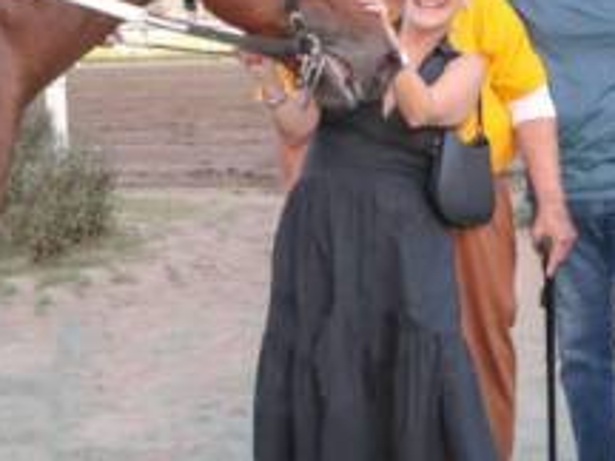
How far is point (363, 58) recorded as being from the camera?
3.56m

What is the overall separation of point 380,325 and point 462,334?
204 millimetres

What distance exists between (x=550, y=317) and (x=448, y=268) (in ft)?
2.65

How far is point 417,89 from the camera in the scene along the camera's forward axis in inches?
142

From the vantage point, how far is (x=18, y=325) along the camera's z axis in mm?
7500

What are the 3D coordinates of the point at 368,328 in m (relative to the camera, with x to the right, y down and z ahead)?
(0.15, 0.24, 3.80)

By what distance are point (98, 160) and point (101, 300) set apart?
162 centimetres

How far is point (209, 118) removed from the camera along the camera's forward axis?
61.3 feet

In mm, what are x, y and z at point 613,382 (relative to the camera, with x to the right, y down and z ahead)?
(861, 429, 4526)

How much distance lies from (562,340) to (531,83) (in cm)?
93

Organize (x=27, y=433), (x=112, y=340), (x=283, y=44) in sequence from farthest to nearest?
1. (x=112, y=340)
2. (x=27, y=433)
3. (x=283, y=44)

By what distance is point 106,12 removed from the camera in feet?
12.3

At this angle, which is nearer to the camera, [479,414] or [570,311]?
[479,414]

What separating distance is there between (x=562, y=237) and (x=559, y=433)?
1.70 meters

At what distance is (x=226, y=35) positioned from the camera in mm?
3520

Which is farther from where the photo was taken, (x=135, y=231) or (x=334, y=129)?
(x=135, y=231)

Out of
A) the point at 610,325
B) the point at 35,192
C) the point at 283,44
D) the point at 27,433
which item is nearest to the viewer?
the point at 283,44

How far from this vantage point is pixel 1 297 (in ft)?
26.3

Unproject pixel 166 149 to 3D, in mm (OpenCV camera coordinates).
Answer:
(-1443, -830, 15429)

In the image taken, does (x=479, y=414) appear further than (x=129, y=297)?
No

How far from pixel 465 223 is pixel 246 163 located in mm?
10168

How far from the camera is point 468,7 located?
388cm

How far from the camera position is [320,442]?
3866mm
